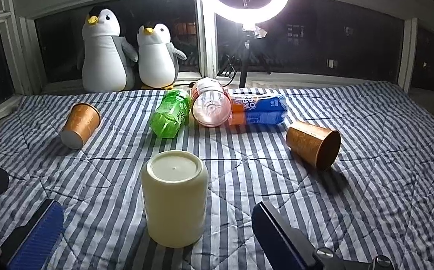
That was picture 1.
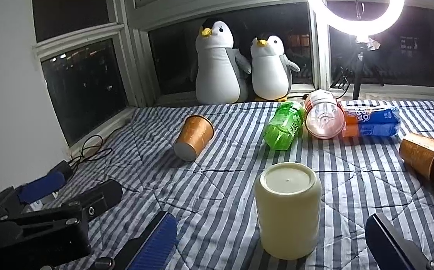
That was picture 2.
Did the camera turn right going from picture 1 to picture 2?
no

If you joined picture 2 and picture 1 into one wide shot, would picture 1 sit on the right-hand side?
yes

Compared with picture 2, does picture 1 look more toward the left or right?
right

